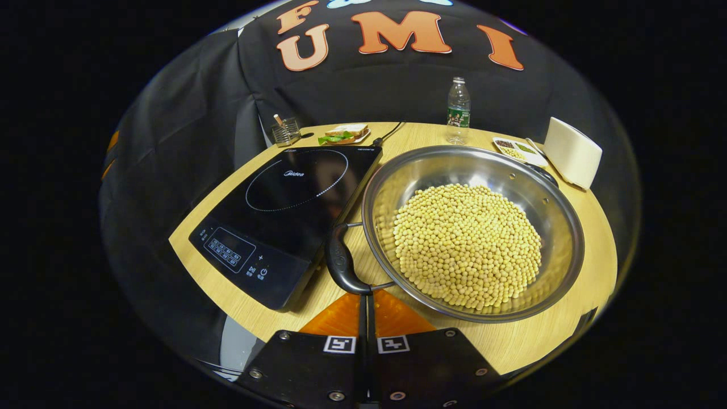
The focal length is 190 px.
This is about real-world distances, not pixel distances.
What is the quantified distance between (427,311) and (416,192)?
18.1cm

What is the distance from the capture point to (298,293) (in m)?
0.152

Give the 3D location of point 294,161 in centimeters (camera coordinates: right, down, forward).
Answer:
(-14.2, -10.8, 33.8)

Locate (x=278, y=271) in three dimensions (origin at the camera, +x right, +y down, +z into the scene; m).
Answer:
(-0.089, 0.073, 0.162)

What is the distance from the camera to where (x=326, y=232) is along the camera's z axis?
0.653 feet

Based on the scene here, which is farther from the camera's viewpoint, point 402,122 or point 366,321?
point 402,122

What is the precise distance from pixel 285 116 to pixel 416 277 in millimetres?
1042

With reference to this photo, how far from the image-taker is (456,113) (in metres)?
0.367

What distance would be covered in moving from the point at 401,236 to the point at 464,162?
0.569 feet

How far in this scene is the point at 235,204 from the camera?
260 mm

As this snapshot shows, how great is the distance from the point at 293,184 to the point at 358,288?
0.215m

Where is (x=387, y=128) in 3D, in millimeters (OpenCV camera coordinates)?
(77, -311, 569)

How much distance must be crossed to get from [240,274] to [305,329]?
0.448 ft

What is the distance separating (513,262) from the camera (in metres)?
0.158

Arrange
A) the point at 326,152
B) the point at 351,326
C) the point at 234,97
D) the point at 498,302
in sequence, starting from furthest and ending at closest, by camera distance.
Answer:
the point at 234,97 → the point at 326,152 → the point at 498,302 → the point at 351,326

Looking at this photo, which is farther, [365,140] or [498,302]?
[365,140]

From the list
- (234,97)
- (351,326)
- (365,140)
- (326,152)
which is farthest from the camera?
(234,97)

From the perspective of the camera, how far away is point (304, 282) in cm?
16.1

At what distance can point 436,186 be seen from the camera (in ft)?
0.873

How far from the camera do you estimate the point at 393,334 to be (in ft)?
0.244

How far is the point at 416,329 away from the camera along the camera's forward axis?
0.254ft

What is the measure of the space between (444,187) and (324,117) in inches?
29.76

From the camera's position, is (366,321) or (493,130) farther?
(493,130)
